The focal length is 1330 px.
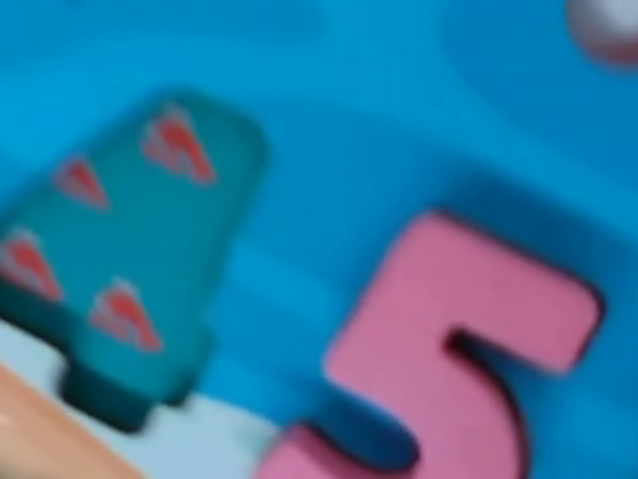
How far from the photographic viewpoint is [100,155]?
175 mm

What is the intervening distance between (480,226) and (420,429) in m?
0.03

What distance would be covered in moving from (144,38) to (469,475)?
0.07 m

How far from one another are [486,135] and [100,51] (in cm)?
5.1

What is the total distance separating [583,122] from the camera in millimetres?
166

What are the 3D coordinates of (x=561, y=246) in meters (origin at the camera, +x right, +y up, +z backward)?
(0.030, -0.001, -0.169)

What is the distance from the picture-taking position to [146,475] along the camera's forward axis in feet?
0.60

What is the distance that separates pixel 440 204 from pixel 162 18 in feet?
0.14

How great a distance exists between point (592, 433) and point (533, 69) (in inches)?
1.85

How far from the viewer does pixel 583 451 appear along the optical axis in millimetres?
173

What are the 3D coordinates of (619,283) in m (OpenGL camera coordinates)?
(0.037, -0.006, -0.169)

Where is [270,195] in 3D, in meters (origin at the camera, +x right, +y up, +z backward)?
(-0.006, 0.006, -0.173)

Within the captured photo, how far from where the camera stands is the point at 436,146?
0.17 m

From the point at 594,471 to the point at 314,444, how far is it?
0.04 meters

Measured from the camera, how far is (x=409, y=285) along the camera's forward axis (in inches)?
6.64

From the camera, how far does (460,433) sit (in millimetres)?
170

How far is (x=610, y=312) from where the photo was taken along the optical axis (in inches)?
6.70

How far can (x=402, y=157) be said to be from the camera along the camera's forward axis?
17.0 cm
